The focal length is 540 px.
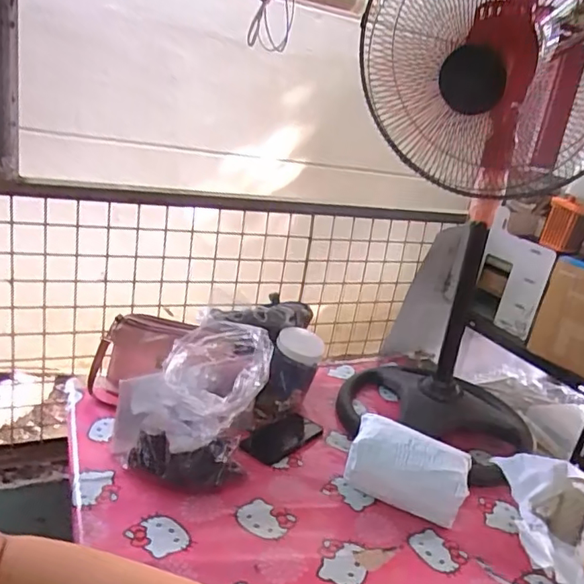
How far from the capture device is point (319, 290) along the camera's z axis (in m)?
1.284

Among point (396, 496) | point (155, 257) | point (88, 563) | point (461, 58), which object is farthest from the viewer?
point (155, 257)

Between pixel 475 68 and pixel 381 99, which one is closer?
pixel 475 68

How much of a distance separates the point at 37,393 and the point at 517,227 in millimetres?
1176

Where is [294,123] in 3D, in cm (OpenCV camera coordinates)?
(1.0, -70.4, 223.9)

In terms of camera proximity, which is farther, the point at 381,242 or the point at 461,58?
the point at 381,242

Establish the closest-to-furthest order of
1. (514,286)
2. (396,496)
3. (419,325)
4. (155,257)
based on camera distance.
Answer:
(396,496)
(155,257)
(514,286)
(419,325)

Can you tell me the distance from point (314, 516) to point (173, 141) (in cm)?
192.4

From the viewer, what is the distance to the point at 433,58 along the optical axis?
121.5 cm

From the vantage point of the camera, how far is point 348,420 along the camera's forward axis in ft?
3.609

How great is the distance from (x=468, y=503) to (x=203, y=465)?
0.445 m

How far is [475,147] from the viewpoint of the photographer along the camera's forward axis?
0.918 meters

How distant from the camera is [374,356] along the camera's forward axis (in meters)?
1.417

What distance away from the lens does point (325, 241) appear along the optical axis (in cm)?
123.7

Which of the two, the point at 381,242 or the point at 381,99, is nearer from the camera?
the point at 381,99

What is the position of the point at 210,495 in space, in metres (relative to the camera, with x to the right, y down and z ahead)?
(-0.126, 0.313, 0.826)

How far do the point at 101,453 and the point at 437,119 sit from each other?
776mm

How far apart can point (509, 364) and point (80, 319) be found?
117.4 centimetres

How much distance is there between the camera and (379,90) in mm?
911

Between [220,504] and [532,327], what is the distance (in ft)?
2.520

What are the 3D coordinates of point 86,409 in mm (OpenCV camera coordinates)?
(-384, 220, 1003)

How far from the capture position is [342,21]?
2.169 meters

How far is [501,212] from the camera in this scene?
4.138 ft
